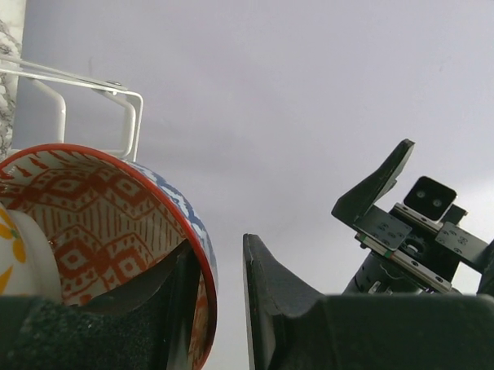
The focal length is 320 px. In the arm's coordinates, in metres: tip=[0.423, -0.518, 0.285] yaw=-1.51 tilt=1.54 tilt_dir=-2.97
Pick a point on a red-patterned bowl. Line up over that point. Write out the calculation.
Red-patterned bowl: pixel (111, 218)
Where the gripper would land: (11, 205)
Offset right in the picture ≈ -0.015 m (measured parallel to the ground, though from here the point appears right of the landing spot)
Offset up in the picture ≈ -0.015 m
Picture right, in the arm's axes = (cos(yaw), sin(yaw)) = (cos(-1.51), sin(-1.51)) = (0.061, -0.998)
Picture up, in the arm's axes = (-sin(yaw), cos(yaw)) = (0.998, 0.061)
Move = offset right · picture right + offset up · picture up = -0.015 · (0.061, -0.998) + (-0.015) · (0.998, 0.061) = (-0.016, 0.014) m
New position = tip + move = (0.423, -0.518) + (-0.016, 0.014) = (0.407, -0.504) m
Length of the move = √((-0.016)² + 0.014²) = 0.021 m
Lined up before moving (within 0.02 m)? 0.021 ≥ 0.02, so no
